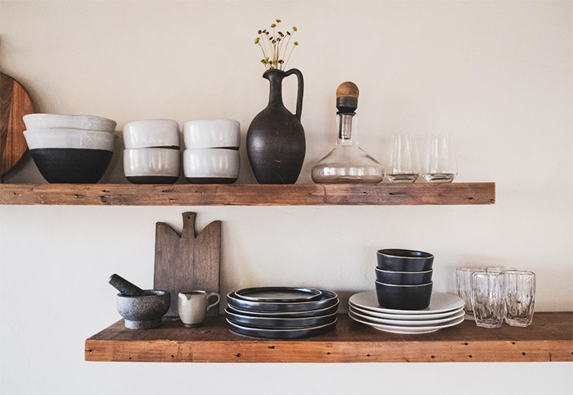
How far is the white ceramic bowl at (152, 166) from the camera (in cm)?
109.4
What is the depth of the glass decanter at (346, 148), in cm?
112.0
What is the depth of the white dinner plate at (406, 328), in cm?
103.1
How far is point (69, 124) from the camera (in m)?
1.078
